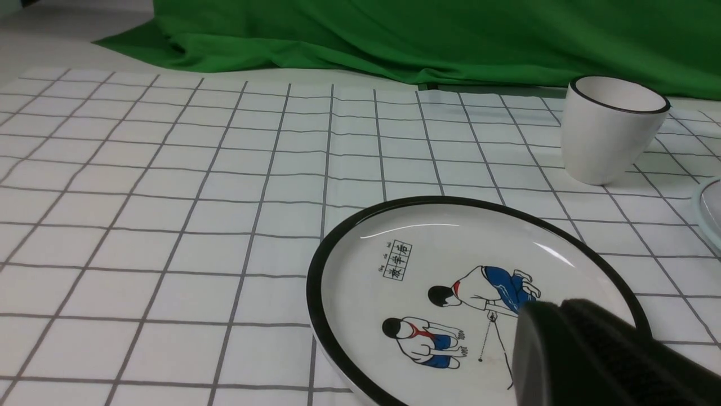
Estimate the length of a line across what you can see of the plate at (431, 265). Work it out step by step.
Real size ≈ 18.6 cm
Opposite edges: (307, 301), (637, 301)
Size in the image = 637 - 307 = 330 px
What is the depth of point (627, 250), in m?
0.37
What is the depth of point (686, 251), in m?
0.37
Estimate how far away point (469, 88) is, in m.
0.59
